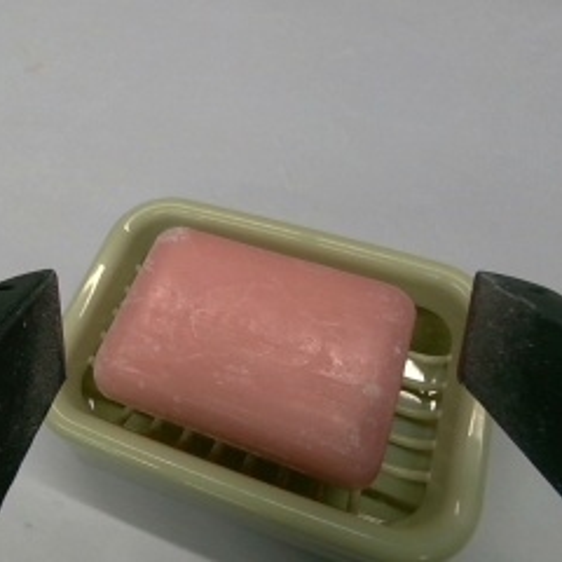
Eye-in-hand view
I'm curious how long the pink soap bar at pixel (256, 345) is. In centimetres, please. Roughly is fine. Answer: 7 centimeters.
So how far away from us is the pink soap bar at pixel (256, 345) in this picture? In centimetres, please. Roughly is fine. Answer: 13 centimeters.
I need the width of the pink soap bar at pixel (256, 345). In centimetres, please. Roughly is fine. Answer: 5 centimeters.
